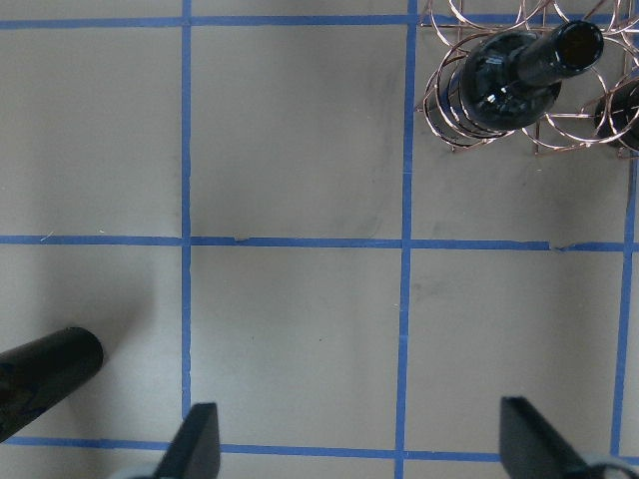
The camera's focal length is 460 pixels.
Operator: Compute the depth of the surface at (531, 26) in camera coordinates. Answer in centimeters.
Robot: I'd say 48.1 centimetres.
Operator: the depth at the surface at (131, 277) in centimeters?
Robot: Roughly 52.1 centimetres.
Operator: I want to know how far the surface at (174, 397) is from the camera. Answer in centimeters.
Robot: Looks like 52.9 centimetres.
